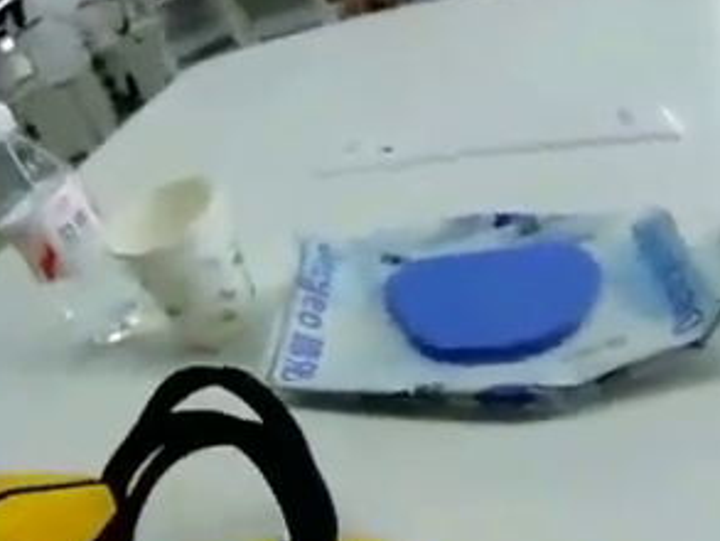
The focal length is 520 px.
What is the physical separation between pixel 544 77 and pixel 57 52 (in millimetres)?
3375

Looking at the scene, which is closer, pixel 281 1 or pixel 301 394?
pixel 301 394

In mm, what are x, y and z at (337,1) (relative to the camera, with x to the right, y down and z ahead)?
(-73, -1311, 2298)

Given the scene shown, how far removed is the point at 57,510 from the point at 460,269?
213mm

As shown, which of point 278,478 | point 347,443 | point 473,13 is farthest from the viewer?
point 473,13

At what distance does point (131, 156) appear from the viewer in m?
0.646

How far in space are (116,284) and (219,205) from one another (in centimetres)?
10.9

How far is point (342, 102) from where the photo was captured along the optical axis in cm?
53.7

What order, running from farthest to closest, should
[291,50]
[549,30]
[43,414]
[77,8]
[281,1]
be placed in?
[77,8], [281,1], [291,50], [549,30], [43,414]

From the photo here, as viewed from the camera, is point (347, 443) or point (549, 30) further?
point (549, 30)

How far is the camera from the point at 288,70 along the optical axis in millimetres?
717

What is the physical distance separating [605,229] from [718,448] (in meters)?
0.136

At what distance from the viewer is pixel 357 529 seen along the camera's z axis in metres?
0.185

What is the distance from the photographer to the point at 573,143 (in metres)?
0.352

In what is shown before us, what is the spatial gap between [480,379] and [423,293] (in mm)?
61

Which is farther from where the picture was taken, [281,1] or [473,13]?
[281,1]

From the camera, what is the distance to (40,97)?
3245 millimetres

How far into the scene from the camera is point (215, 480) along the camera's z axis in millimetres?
218

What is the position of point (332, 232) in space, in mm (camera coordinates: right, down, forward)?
(-18, -25, 348)

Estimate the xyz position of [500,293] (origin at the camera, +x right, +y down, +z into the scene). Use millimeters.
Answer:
(67, 10, 244)

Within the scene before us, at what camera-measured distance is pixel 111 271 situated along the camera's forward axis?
1.008 ft

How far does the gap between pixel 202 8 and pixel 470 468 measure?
2.851m

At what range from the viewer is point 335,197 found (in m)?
0.383
